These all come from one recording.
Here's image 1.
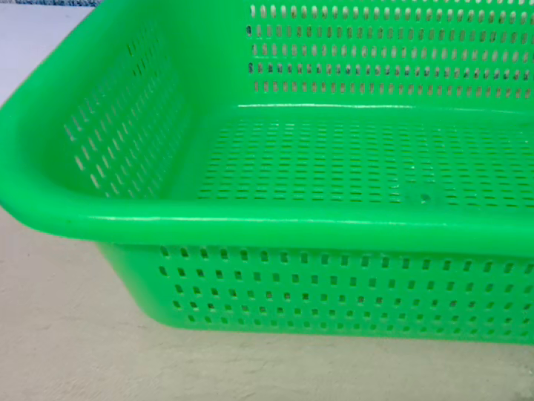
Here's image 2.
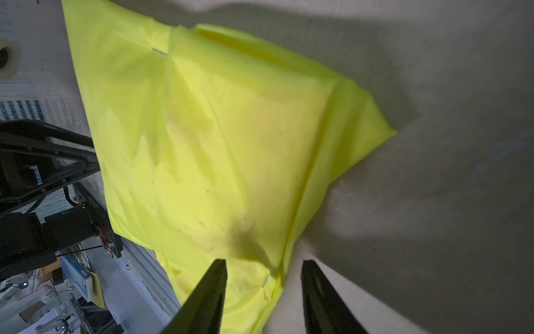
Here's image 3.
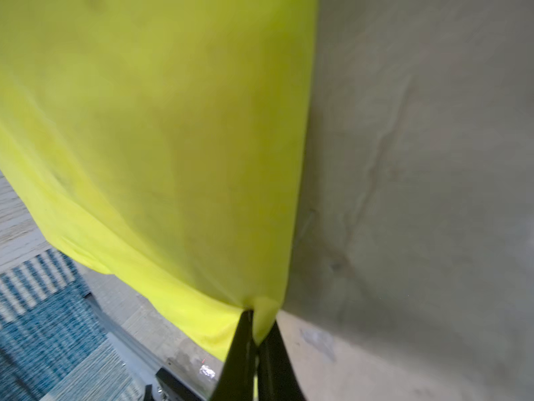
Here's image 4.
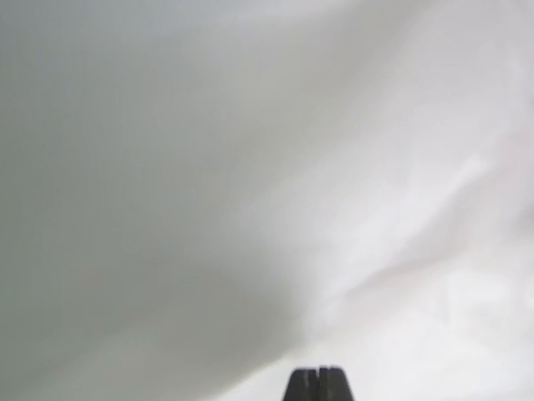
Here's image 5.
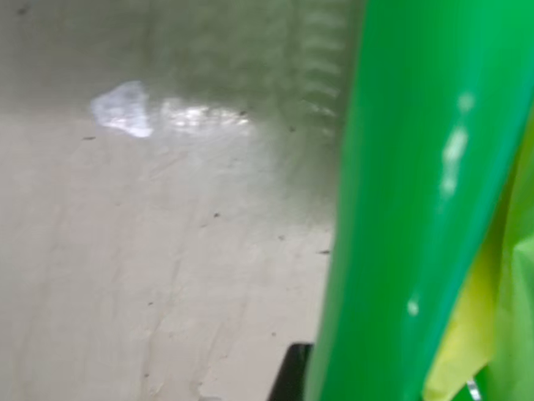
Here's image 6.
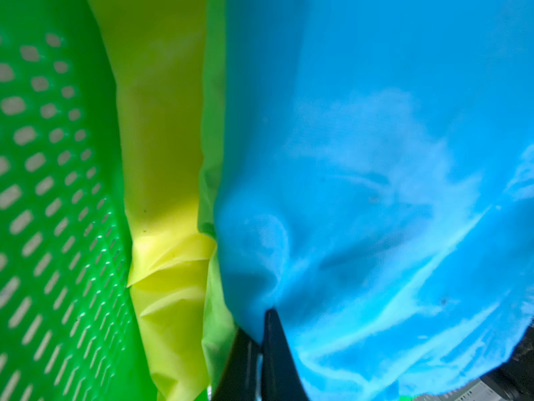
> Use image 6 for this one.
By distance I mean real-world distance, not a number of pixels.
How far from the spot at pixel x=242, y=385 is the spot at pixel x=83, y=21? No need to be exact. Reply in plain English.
That's roughly 123mm.
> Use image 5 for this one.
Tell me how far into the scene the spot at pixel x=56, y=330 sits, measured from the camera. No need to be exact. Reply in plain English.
It's 180mm away.
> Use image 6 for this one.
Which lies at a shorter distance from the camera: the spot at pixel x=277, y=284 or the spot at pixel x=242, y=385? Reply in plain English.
the spot at pixel x=242, y=385
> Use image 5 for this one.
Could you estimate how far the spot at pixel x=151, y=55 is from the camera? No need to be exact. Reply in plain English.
Roughly 123mm.
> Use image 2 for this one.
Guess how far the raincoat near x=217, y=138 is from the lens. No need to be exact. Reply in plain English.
86mm.
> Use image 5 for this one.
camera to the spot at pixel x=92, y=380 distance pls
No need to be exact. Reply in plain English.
Somewhere near 198mm.
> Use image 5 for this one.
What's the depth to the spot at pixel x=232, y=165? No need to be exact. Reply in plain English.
Its depth is about 144mm.
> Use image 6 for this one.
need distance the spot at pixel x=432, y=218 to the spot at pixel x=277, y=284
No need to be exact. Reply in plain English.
Best guess: 61mm.
